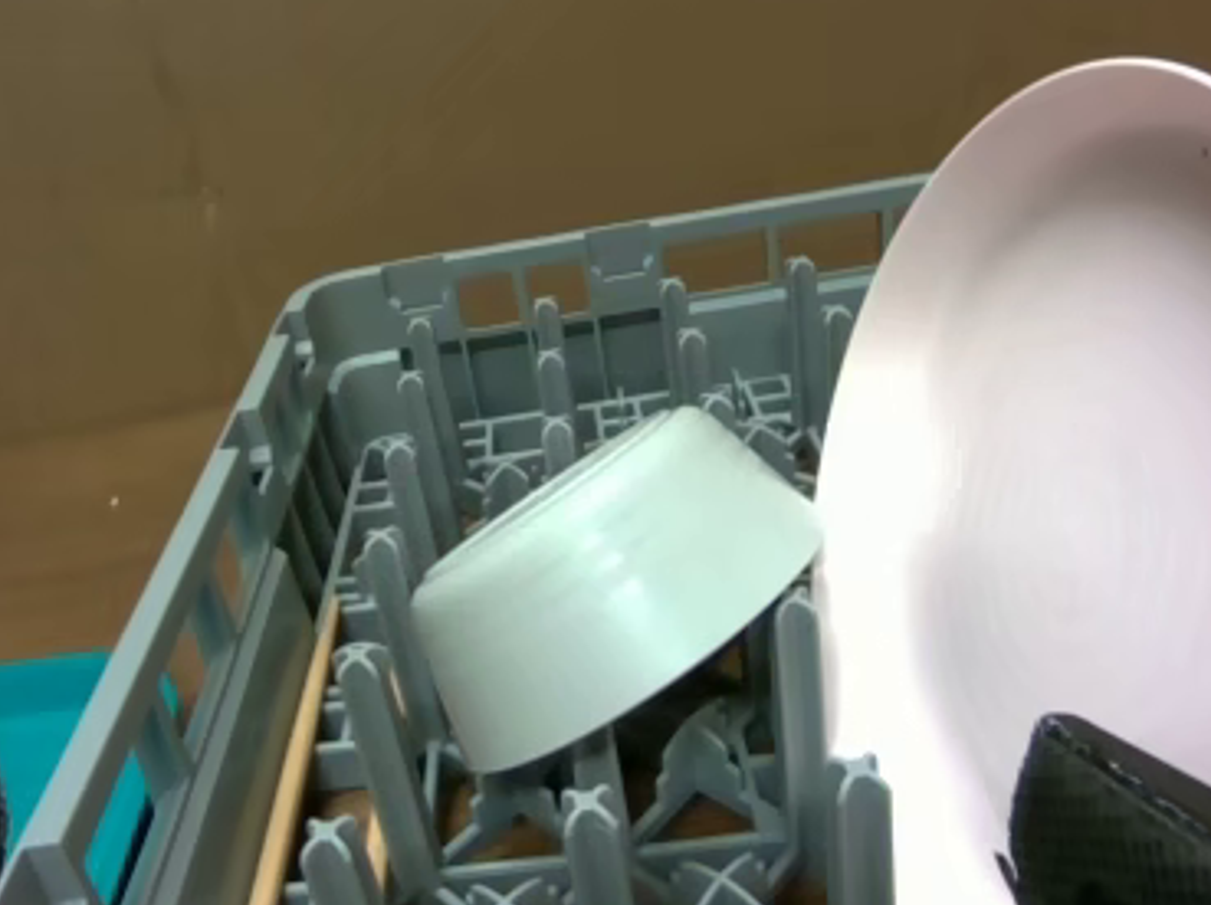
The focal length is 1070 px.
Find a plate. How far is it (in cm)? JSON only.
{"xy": [1150, 519], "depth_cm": 21.0}
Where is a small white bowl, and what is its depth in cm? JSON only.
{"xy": [602, 585], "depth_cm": 23.8}
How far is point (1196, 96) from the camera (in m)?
0.181
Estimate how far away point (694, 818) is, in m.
0.297
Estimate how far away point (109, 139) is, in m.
0.568
